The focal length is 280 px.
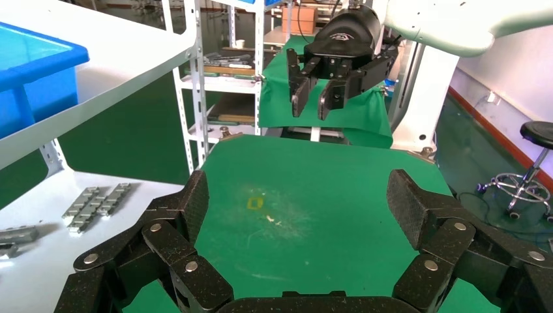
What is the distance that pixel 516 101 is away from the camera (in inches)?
115.46

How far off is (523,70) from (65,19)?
3821 millimetres

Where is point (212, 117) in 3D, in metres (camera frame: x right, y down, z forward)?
(-0.445, -0.296, 1.951)

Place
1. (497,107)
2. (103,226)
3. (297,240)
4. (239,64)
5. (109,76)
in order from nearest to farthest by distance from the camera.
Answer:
(109,76), (297,240), (103,226), (239,64), (497,107)

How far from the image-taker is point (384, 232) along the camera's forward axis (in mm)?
554

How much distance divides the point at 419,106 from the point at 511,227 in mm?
1057

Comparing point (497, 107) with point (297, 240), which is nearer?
point (297, 240)

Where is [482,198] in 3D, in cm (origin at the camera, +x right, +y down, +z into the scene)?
(161.8, 30.3, 221.1)

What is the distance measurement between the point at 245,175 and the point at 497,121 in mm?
3591

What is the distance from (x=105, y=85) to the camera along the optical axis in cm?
39.3

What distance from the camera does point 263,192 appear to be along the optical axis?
0.632m

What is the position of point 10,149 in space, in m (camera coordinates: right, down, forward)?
(-0.238, -0.009, 0.251)

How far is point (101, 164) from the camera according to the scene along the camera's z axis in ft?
7.133

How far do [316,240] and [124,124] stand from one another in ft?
8.888

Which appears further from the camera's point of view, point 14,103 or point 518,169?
point 518,169

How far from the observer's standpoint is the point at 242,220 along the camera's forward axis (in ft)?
1.830

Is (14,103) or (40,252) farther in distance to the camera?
(40,252)

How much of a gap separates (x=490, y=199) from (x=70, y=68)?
107.61 inches

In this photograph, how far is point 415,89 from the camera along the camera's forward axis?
6.378 feet

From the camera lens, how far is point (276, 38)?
3.071 meters

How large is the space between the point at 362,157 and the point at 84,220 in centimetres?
72.0

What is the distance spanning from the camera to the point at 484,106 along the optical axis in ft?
11.265

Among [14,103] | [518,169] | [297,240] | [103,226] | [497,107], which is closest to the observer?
[14,103]
